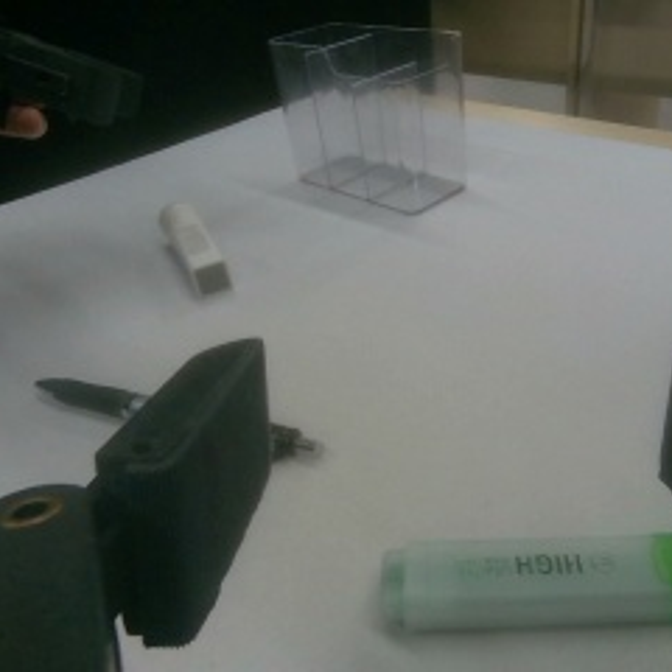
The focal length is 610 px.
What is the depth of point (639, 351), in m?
0.271
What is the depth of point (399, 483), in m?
0.223
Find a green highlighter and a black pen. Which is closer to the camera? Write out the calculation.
Green highlighter: pixel (561, 581), depth: about 17.0 cm
Black pen: pixel (99, 396), depth: about 26.8 cm
Comparison: 17.0 < 26.8
Answer: green highlighter
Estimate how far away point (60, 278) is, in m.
0.378
